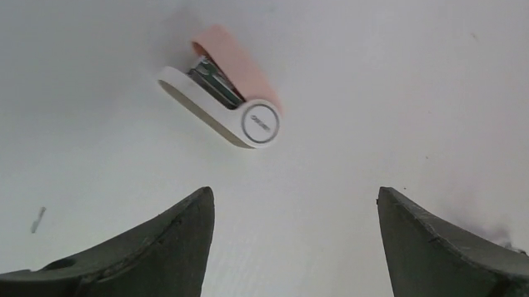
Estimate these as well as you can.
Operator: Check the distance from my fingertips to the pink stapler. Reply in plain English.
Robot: 0.074 m, roughly.
